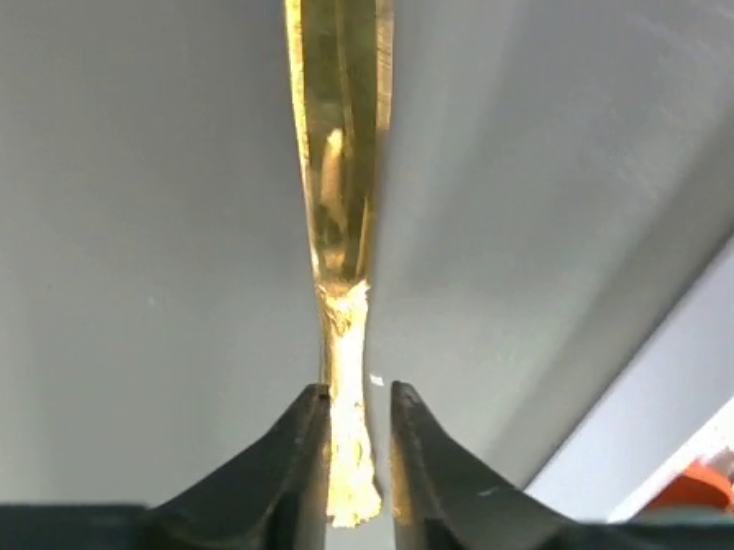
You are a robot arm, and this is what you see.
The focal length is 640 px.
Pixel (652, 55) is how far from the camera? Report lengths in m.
approximately 0.127 m
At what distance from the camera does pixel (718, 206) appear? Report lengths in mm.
approximately 143 mm
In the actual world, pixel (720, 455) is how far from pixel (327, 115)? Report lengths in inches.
approximately 5.3 in
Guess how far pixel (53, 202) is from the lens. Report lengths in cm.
approximately 16.3 cm
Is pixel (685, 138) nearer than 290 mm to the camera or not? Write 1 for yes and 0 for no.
1
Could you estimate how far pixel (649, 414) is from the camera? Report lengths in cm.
approximately 15.6 cm
